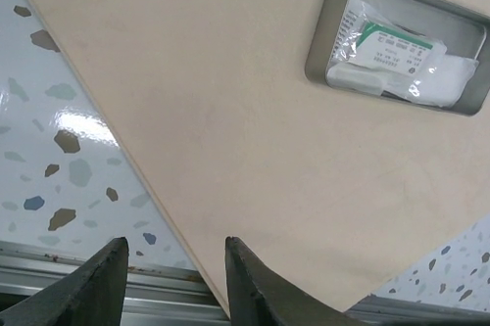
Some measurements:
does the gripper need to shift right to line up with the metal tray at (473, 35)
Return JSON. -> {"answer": true}
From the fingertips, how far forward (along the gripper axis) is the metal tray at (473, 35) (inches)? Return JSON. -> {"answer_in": 10.8}
